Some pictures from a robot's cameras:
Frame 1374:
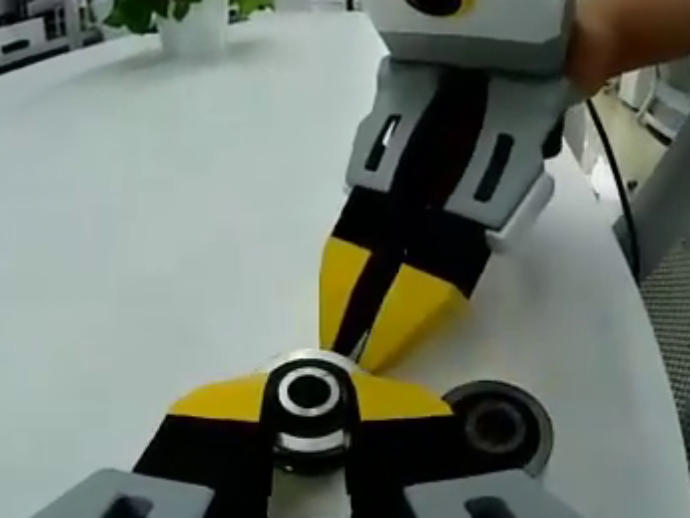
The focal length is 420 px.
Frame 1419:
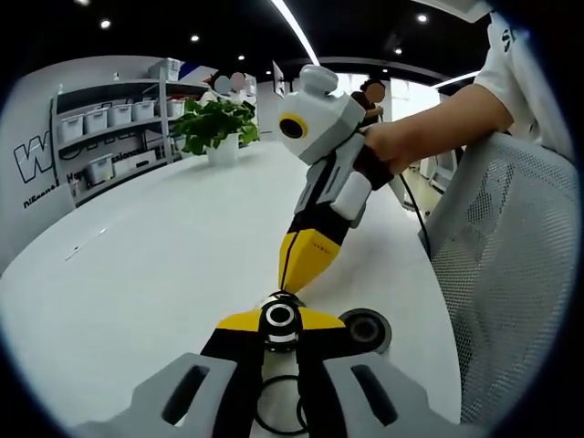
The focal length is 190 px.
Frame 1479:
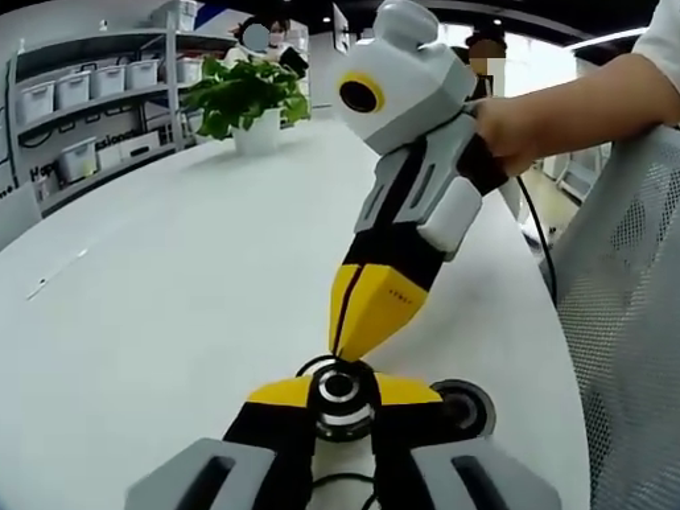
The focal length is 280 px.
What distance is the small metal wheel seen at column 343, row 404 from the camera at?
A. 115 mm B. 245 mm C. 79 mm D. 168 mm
A
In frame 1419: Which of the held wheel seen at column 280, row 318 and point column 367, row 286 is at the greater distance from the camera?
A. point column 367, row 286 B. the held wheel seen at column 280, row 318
A
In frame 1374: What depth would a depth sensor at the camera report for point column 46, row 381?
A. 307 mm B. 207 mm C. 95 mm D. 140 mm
D
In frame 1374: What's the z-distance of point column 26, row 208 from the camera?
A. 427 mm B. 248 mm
B
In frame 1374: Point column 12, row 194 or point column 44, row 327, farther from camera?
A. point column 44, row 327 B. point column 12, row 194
B
